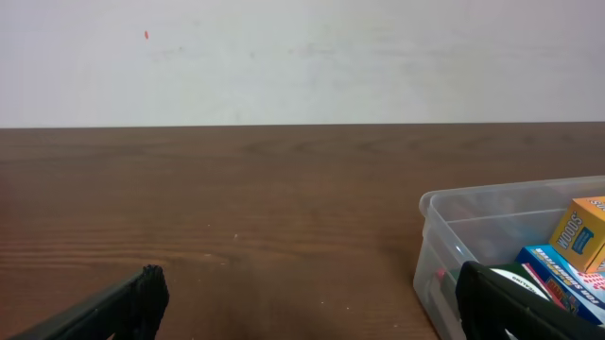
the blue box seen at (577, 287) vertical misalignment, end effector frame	13.3 cm down
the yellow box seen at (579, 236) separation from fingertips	31.0 cm
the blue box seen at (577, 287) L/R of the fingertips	right
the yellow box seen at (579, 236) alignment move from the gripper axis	25.0 cm right / 10.3 cm down
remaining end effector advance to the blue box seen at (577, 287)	12.0 cm
